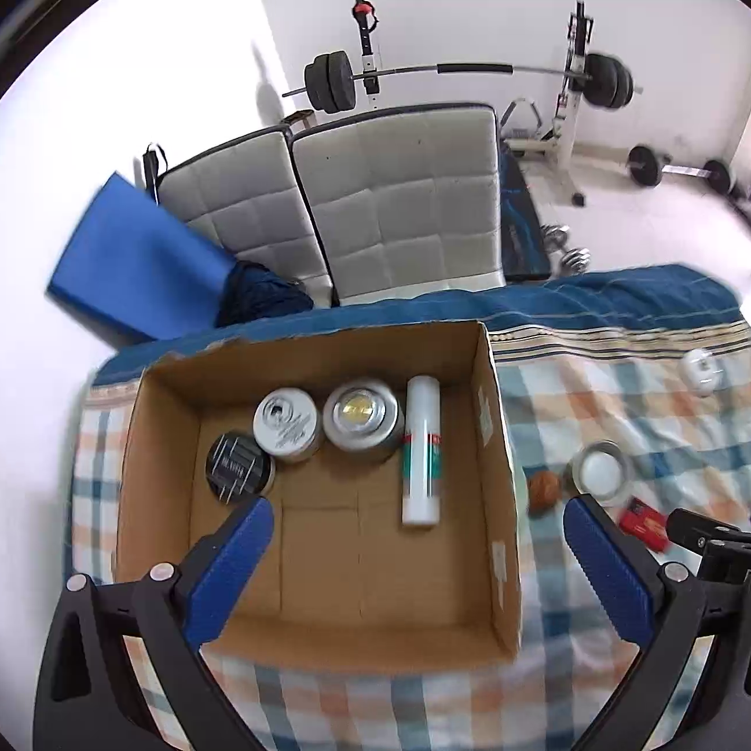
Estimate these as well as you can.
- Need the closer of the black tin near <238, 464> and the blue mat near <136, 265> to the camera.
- The black tin.
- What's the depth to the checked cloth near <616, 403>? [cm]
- Approximately 33.5 cm.
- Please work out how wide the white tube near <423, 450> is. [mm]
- Approximately 31 mm.
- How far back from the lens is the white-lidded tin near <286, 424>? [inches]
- Approximately 12.7 in.
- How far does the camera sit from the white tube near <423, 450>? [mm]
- Approximately 309 mm.
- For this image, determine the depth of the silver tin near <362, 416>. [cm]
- Approximately 30.1 cm.
